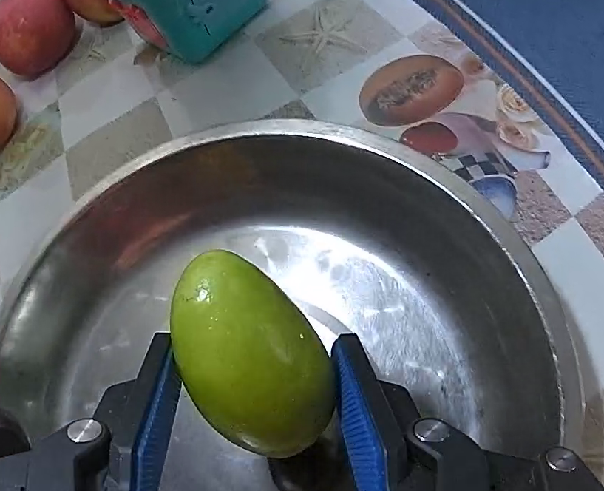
Compute the norm of the vector from the surface at 380,86 to the surface at 446,131. In cm, please.
4.2cm

distance from camera to the green mango (cm)? Answer "NOT_FOUND" if you can't see it.
9.9cm

The surface at 156,449 or the surface at 58,4: which one is nearer the camera?
The surface at 156,449

